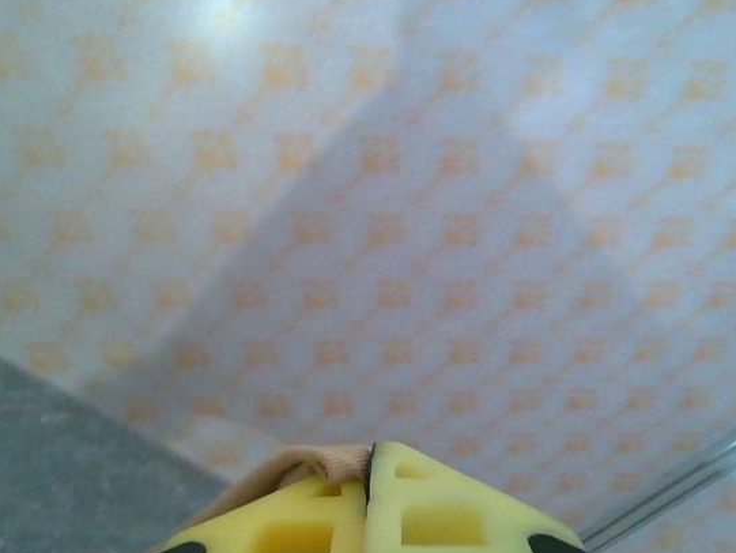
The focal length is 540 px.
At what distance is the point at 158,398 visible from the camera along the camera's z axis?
2.456 ft

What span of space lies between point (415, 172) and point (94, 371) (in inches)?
19.79

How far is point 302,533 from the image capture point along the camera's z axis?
0.072 meters

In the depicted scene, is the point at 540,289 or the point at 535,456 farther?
the point at 535,456

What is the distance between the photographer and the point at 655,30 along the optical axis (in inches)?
22.68

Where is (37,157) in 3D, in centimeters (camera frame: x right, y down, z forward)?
(-36.3, -13.1, 57.8)

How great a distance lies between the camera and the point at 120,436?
0.740m

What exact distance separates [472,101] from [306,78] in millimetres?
184

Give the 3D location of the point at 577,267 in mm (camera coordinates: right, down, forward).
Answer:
(277, -12, 710)

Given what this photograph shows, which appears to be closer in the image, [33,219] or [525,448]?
[33,219]

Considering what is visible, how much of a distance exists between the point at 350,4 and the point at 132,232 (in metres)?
0.355

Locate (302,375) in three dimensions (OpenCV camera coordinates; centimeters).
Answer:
(-9.2, 13.9, 75.4)

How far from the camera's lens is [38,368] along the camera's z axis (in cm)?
70.8

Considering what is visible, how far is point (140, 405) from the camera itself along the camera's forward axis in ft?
2.467

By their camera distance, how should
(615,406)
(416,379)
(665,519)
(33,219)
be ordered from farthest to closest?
(665,519) → (615,406) → (416,379) → (33,219)

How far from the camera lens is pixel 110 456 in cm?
70.5

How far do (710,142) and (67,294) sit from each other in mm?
809

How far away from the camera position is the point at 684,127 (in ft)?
2.066

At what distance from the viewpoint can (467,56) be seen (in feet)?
1.873

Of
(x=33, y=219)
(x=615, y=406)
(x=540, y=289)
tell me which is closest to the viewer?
(x=33, y=219)

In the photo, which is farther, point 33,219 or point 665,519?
point 665,519

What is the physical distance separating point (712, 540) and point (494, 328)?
0.510m

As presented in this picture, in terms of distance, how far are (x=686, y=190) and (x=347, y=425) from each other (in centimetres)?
56.0
